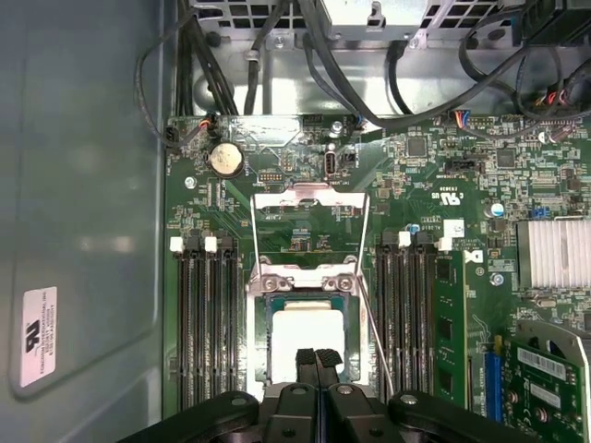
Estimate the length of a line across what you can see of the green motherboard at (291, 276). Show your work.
True size ~ 22.7 cm
Edges: (164, 275), (521, 278)
Apparent size = sqrt((521 - 164)**2 + (278 - 275)**2) = 357 px
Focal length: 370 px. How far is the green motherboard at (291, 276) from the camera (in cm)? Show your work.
Distance from the camera = focal length * true size / apparent size = 370 * 22.7 / 357 = 23.5 cm
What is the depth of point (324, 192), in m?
0.233
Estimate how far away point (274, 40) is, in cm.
25.3
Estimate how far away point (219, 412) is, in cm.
9.9
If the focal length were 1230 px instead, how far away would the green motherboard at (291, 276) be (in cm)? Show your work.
Distance from the camera = focal length * true size / apparent size = 1230 * 22.7 / 357 = 78.2 cm
